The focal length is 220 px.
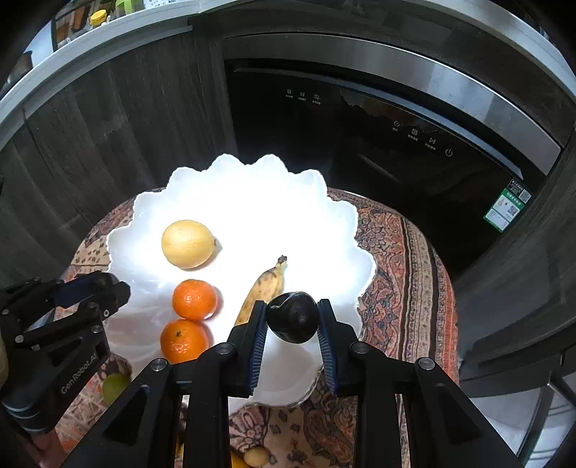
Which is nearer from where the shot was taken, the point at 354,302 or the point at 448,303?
the point at 354,302

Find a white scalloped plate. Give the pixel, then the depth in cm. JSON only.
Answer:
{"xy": [252, 187], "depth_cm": 26.5}

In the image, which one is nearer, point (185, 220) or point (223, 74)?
point (185, 220)

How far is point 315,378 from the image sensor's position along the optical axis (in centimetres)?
13.6

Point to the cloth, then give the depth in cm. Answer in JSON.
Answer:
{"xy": [403, 274], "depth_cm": 24.4}

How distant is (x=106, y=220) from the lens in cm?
29.8

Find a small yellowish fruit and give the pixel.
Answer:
(256, 457)

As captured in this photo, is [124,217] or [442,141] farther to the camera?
[124,217]

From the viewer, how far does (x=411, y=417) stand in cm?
4.9

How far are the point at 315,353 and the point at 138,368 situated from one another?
157mm

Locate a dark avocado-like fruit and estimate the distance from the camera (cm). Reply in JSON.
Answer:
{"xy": [293, 317], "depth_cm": 10.3}

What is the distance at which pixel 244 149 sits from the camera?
1.657 feet

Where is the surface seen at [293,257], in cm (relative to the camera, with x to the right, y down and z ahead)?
(0.2, 1.0, 24.0)

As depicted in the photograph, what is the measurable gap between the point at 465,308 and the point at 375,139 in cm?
42.0

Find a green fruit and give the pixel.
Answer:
[114,386]

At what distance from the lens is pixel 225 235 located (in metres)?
0.27

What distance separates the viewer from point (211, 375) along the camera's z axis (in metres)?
0.06

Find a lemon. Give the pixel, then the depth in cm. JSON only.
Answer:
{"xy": [188, 244], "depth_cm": 21.1}

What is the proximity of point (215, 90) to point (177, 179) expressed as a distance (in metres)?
0.31

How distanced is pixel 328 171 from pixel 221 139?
0.30 m

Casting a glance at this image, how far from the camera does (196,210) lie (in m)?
0.26

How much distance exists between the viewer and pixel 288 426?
157 millimetres

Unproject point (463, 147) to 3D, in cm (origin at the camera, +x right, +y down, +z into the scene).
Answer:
(22.5, -13.1, 20.1)
